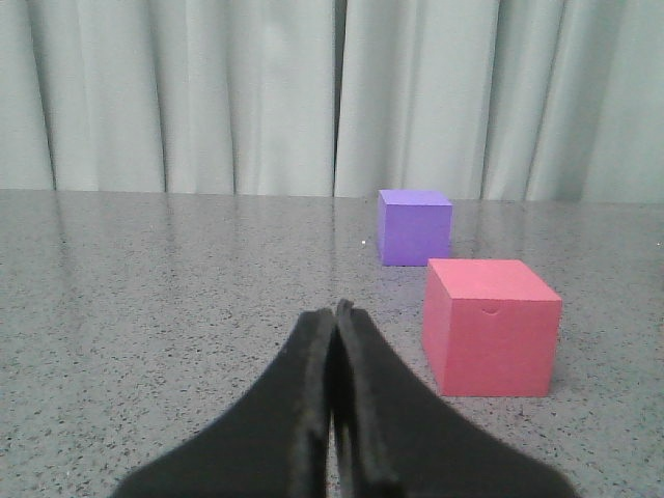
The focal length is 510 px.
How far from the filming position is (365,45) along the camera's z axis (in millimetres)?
650

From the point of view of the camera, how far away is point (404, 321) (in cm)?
37.5

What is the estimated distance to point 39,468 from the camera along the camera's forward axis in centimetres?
23.1

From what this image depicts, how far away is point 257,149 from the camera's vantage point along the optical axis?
2.328 ft

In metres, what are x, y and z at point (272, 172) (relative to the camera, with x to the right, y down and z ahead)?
(-0.085, -0.078, 0.716)

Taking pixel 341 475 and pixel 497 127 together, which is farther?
pixel 497 127

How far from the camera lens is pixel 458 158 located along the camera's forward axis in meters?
0.699

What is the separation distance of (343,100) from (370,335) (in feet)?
1.996

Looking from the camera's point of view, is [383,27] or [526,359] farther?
[383,27]

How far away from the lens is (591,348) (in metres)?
0.346

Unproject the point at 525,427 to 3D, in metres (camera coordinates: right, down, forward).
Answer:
(0.099, 0.103, 0.266)

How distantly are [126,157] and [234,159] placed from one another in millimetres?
145

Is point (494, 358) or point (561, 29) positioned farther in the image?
point (561, 29)

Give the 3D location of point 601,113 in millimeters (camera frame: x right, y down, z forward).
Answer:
(359, -154, 691)

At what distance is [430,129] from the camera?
688mm

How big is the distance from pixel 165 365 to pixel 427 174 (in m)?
0.489

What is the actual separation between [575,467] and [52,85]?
2.342ft

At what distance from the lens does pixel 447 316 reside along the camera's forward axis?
281 millimetres

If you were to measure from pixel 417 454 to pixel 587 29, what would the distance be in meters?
0.711

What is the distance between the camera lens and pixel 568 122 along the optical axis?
2.235 feet

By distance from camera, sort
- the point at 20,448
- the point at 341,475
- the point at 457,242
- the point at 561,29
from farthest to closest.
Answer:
the point at 561,29
the point at 457,242
the point at 20,448
the point at 341,475

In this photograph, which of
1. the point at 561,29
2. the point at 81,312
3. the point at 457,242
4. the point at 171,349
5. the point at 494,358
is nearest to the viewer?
the point at 494,358

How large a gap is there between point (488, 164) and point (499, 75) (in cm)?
11.8
